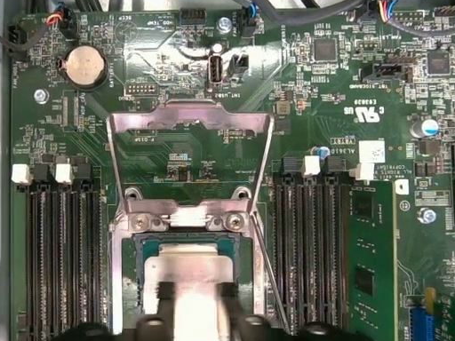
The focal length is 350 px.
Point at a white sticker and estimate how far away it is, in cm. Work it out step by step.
Position in the image: (371, 149)
Edge pixels: (358, 151), (385, 151)
Apparent size = 385 - 358 = 27 px
Actual size ≈ 1.4 cm
Depth = focal length * actual size / apparent size = 350 * 1.4 / 27 = 18.1 cm
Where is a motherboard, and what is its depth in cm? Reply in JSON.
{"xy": [179, 135], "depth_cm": 17.9}
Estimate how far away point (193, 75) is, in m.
0.180
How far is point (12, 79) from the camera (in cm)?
18.2
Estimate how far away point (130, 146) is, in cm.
17.9
